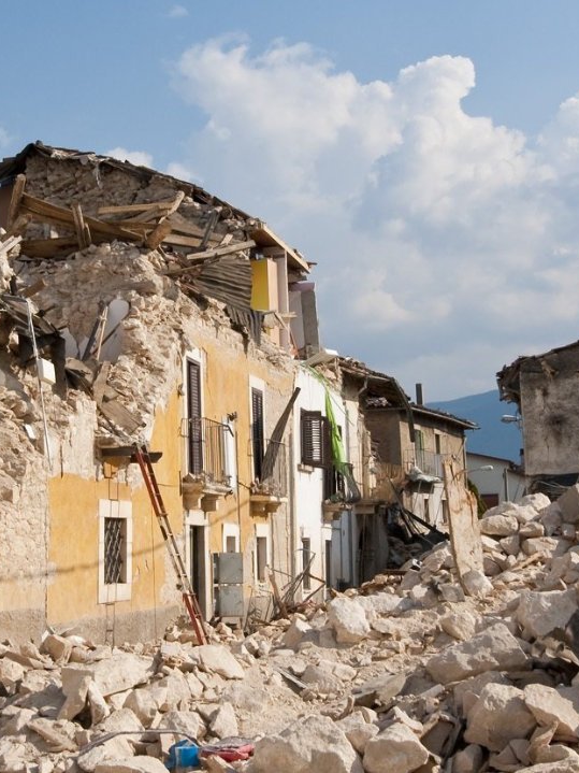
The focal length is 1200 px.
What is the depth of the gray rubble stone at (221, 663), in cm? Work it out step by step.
Edges: (192, 649), (245, 671)
Physical span ~ 40.2 cm
Apparent span = sqrt((245 - 192)**2 + (671 - 649)**2) = 57 px
Distance from the camera = focal length * physical span / apparent span = 1200 * 40.2 / 57 = 846.3 cm
